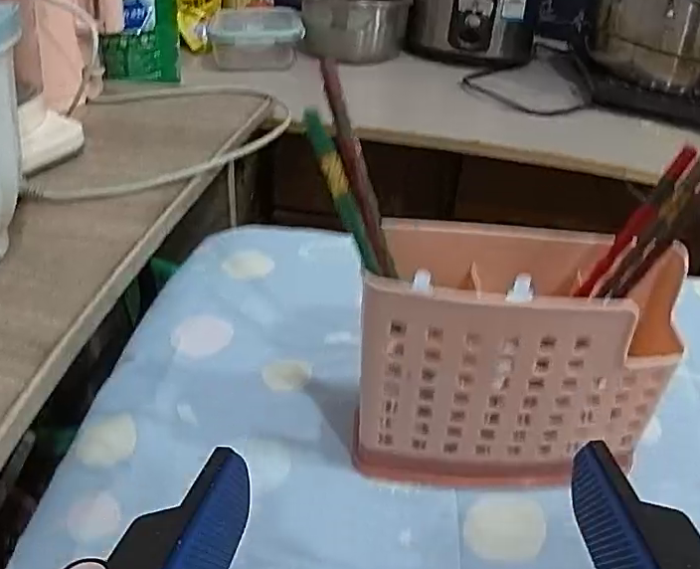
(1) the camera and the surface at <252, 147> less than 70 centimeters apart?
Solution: Yes.
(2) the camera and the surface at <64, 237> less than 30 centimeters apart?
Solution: No.
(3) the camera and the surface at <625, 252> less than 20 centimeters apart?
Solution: No.
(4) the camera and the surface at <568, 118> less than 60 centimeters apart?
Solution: No.
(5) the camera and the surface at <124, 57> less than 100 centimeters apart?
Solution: Yes.
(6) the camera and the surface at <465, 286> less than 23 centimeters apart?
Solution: No.
